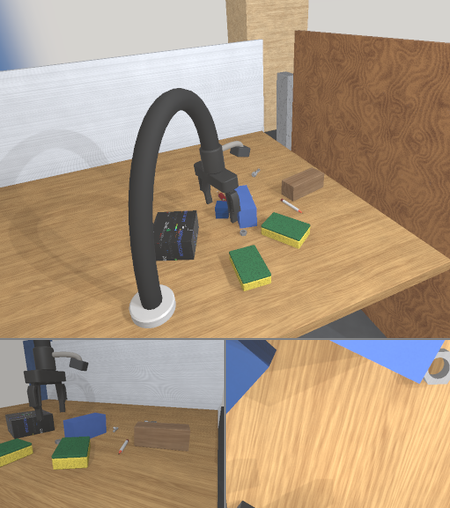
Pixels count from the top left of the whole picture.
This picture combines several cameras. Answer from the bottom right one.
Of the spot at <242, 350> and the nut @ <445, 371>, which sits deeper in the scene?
The nut @ <445, 371>

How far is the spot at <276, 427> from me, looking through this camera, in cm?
About 20.3 cm

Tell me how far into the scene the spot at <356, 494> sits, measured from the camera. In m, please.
About 0.220 m

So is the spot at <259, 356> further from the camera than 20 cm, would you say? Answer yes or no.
No

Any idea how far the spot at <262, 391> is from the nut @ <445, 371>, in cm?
About 9.1 cm

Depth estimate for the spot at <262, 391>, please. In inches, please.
About 7.7 in

